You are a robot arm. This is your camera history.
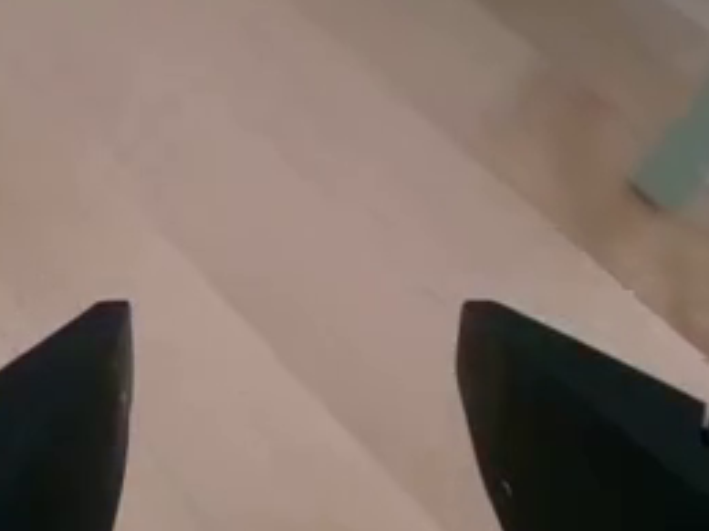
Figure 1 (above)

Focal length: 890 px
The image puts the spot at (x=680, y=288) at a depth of 29cm.
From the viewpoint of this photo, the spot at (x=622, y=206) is 30cm away.
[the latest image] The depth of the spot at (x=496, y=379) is 10cm.
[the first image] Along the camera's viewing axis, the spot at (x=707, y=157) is 27cm out.
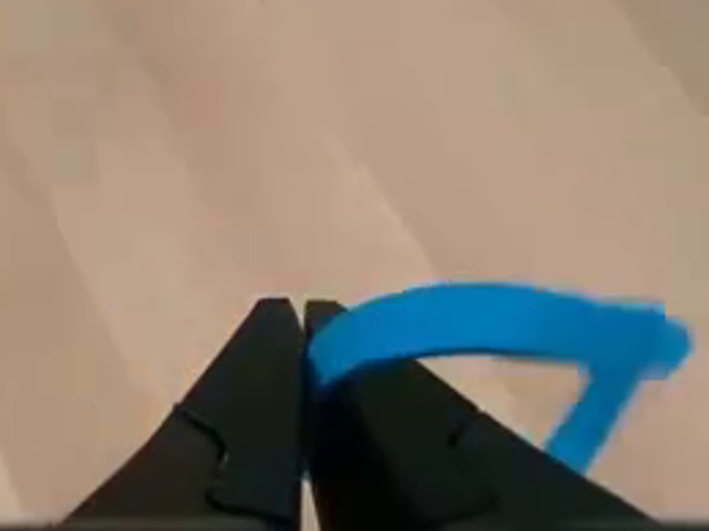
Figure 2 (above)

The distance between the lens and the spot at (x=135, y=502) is 6cm.
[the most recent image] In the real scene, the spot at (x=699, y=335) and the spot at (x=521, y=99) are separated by 8cm, point to point.
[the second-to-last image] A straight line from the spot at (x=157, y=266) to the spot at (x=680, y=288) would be 16cm long.
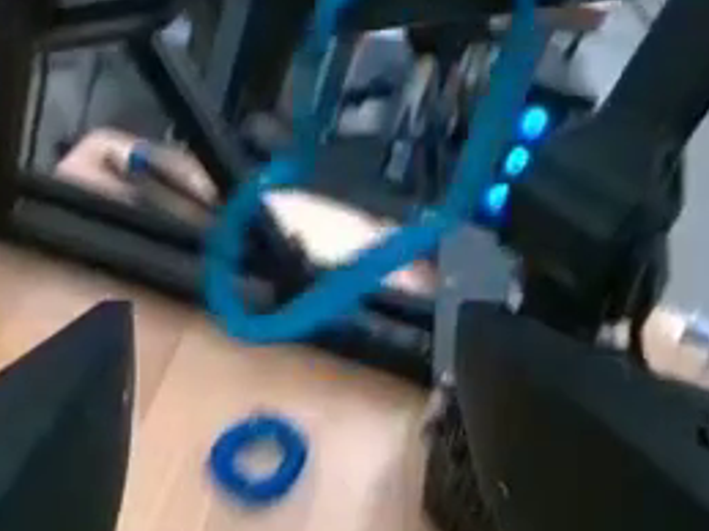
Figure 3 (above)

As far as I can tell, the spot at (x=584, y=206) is 48cm from the camera.
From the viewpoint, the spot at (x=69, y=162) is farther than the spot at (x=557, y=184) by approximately 16cm.
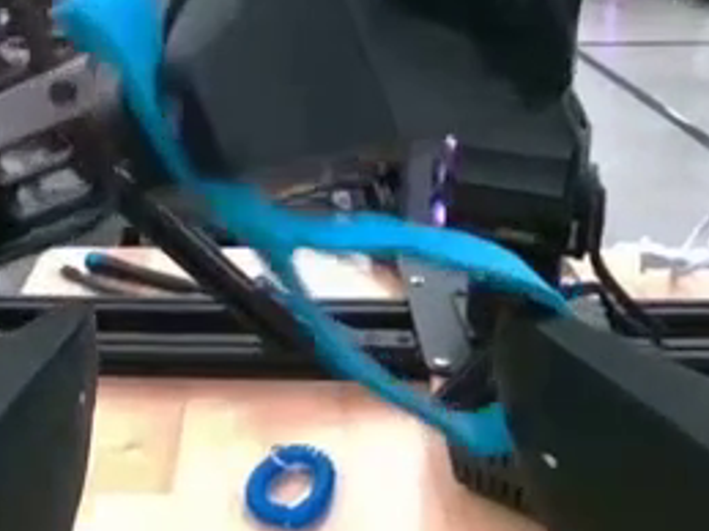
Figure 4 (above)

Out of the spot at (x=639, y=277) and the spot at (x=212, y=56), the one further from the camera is the spot at (x=639, y=277).
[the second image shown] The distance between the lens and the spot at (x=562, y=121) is 28cm.
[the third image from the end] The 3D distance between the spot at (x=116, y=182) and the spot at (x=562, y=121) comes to 14cm.
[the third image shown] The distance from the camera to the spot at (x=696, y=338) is 68cm.
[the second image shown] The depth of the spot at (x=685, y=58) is 28cm.
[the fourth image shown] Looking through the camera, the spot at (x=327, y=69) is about 10cm away.
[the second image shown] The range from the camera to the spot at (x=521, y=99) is 28cm.
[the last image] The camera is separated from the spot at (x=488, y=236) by 54cm.
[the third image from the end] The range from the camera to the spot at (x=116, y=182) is 28cm.
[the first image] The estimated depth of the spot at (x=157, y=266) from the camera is 28cm.
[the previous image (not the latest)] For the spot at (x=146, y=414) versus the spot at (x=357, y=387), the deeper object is the spot at (x=357, y=387).
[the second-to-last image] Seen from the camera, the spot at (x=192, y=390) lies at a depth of 50cm.
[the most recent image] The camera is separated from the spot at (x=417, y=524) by 47cm.
